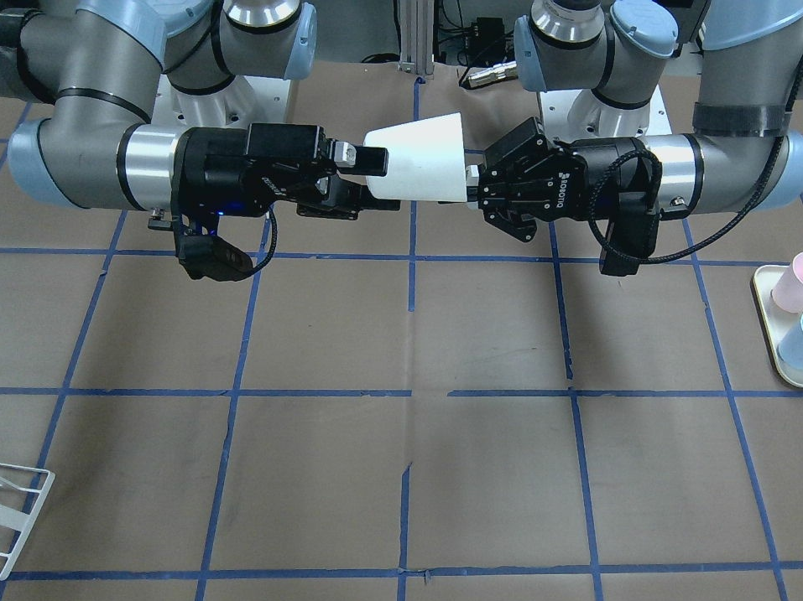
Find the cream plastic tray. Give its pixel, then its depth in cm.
(774, 320), 93.9 cm
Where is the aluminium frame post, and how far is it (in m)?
(415, 17), 1.092 m
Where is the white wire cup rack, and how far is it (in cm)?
(33, 501), 74.6 cm
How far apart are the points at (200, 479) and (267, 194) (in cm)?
45.3
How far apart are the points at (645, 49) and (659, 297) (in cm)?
39.6
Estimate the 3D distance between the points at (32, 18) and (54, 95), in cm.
7.1
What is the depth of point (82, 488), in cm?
76.6
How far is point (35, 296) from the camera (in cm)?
90.3
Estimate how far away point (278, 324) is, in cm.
90.0
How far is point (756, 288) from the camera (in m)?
0.962
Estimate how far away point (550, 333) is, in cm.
91.1
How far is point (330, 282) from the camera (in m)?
0.940
